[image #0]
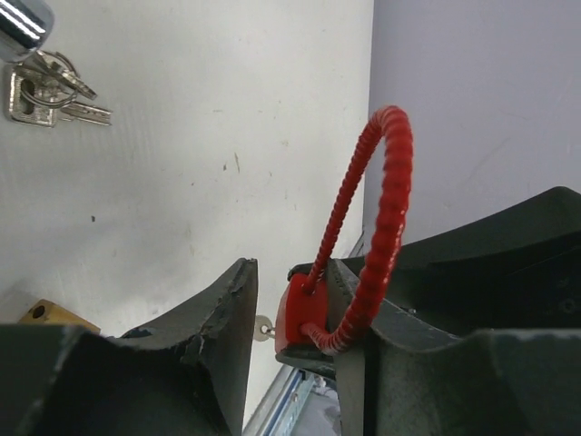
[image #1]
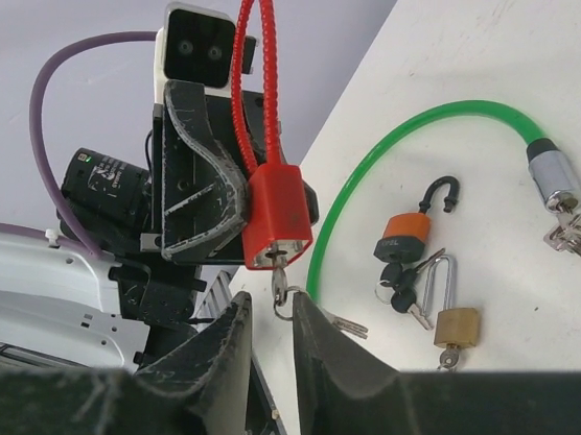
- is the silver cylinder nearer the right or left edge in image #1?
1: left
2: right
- 2
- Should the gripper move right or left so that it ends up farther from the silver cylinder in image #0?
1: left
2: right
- 2
